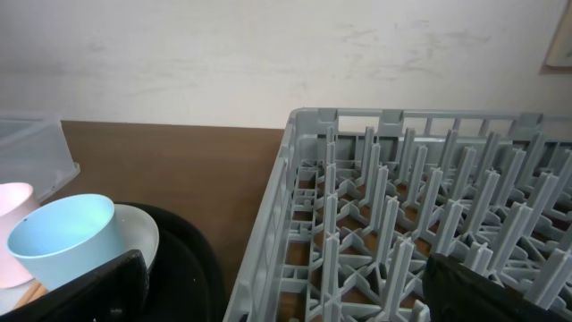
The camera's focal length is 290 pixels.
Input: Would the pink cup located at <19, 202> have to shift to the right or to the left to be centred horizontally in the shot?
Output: Right
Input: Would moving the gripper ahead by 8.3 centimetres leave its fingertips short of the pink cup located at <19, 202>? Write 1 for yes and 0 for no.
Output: 1
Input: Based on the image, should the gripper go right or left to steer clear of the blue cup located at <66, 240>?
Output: Right
